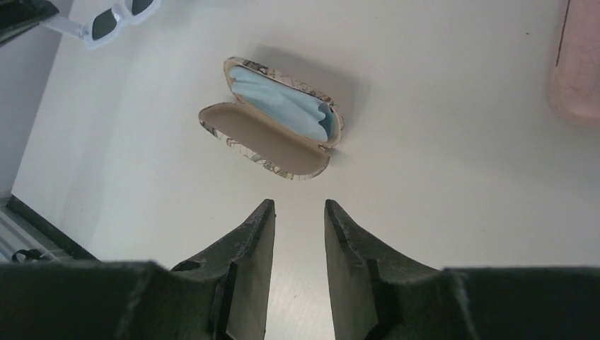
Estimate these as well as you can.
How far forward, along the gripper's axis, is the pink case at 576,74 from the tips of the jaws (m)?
0.109 m

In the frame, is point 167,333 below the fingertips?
Yes

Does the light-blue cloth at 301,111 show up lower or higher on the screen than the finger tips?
Higher

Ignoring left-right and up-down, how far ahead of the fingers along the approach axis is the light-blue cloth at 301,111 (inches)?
5.9 in

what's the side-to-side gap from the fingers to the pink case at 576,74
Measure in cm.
Right 20.1 cm

